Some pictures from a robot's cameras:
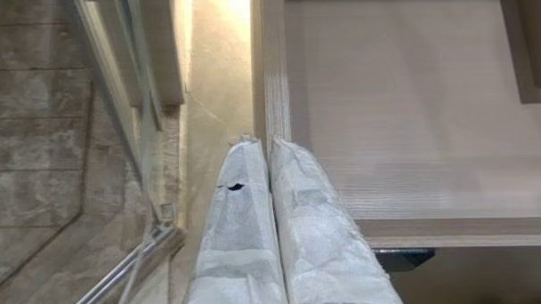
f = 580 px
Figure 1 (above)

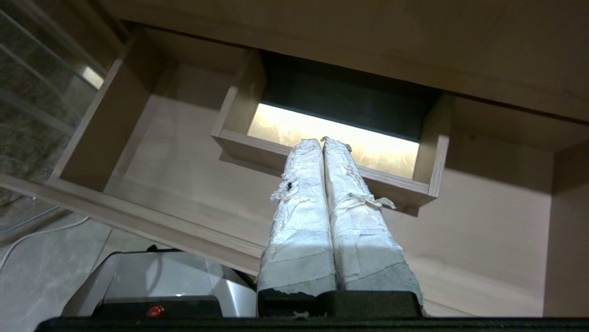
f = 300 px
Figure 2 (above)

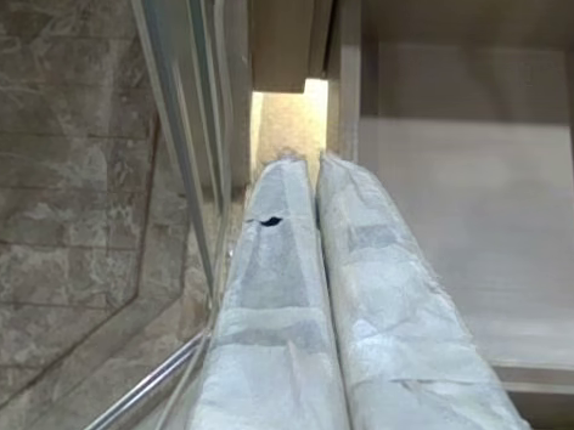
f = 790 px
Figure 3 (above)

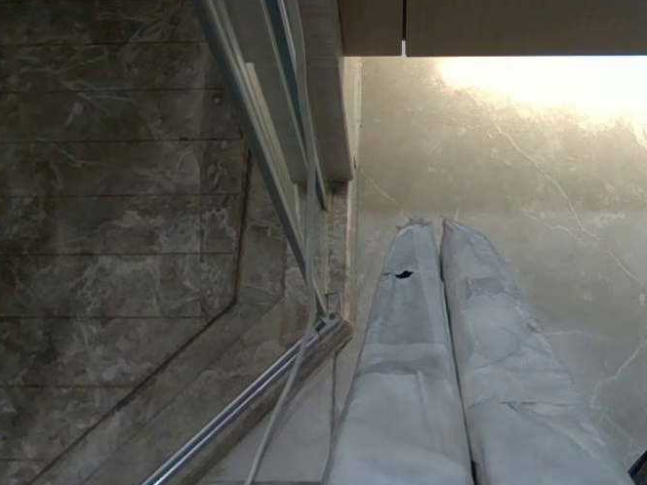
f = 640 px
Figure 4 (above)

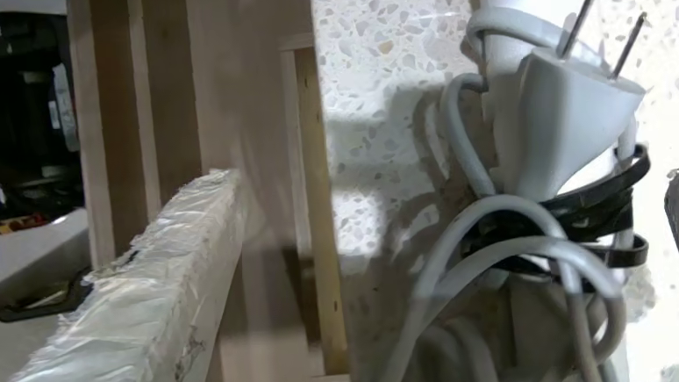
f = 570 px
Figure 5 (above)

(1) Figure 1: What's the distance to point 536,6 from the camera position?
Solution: The depth of point 536,6 is 53.0 cm.
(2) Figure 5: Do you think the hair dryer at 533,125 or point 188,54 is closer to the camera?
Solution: Of the hair dryer at 533,125 and point 188,54, the one in front from the camera's view is the hair dryer at 533,125.
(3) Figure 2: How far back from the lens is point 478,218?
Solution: Relative to the camera, point 478,218 sits at a depth of 55.9 cm.
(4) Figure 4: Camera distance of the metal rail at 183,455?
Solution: The metal rail at 183,455 has a depth from the camera of 59.9 cm.
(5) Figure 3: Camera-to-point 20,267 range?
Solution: The distance from the camera to point 20,267 comes out to 88.7 cm.
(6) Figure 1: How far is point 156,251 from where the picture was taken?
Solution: Measured from the camera, point 156,251 is 64.2 cm away.
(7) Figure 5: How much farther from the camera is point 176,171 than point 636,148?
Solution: Along the optical axis, point 176,171 is offset behind point 636,148 by 55.4 cm.
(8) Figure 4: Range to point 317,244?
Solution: From where the picture was taken, point 317,244 is about 67.0 cm away.
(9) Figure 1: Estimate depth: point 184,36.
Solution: Point 184,36 lies at roughly 73.0 cm from the camera.
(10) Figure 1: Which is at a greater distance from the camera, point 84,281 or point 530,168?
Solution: Of point 84,281 and point 530,168, the one farther from the camera is point 84,281.
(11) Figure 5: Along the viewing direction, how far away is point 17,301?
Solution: Point 17,301 is at a depth of 88.1 cm.
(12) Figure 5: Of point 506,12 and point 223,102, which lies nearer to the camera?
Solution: Depth-wise, of point 506,12 and point 223,102, the nearer is point 506,12.
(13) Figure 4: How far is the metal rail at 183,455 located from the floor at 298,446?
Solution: The vector from the metal rail at 183,455 to the floor at 298,446 has a length of 10.8 cm.
